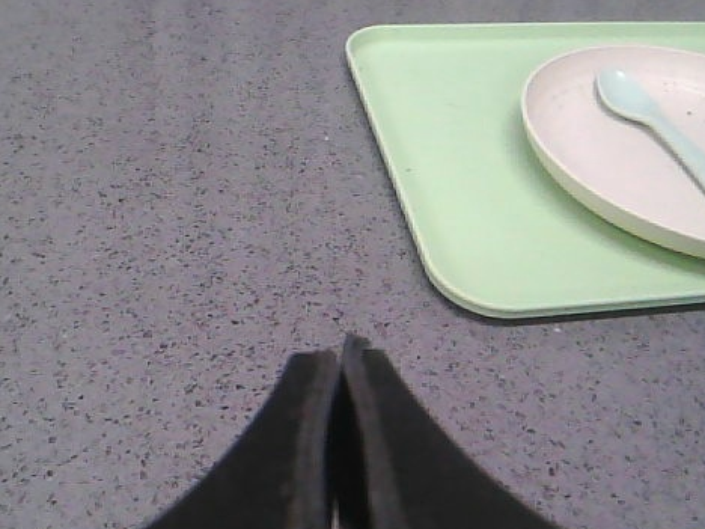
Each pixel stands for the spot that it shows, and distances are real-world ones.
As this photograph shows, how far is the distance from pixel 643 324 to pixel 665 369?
0.026 meters

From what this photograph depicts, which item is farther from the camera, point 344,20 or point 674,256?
point 344,20

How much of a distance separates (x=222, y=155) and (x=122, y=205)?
0.214ft

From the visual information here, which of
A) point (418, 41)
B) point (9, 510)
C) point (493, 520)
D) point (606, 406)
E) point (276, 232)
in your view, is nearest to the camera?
point (493, 520)

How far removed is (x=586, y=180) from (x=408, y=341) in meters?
0.160

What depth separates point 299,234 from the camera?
1.207ft

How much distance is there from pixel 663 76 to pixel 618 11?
0.137 m

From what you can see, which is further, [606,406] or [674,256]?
[674,256]

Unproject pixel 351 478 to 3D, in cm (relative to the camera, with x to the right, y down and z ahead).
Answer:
(0.0, 2.8, 9.8)

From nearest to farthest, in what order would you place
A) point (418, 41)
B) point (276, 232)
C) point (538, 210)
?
1. point (276, 232)
2. point (538, 210)
3. point (418, 41)

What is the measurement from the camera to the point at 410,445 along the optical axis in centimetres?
8.8

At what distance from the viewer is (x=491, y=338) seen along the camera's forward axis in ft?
1.090

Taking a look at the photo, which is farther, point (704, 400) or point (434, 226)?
point (434, 226)

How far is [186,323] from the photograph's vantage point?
320 mm

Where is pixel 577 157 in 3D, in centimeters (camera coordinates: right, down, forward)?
(13.1, -6.2, 43.1)

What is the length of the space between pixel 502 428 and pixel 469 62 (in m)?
0.292

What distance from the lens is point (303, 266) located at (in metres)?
0.353

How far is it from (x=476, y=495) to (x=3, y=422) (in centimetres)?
24.9

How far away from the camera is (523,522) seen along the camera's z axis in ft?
0.237

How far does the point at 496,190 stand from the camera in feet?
1.337

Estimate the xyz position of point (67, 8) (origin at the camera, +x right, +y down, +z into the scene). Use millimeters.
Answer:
(-201, -181, 512)

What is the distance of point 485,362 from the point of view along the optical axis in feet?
1.057

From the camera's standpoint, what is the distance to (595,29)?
0.549 m
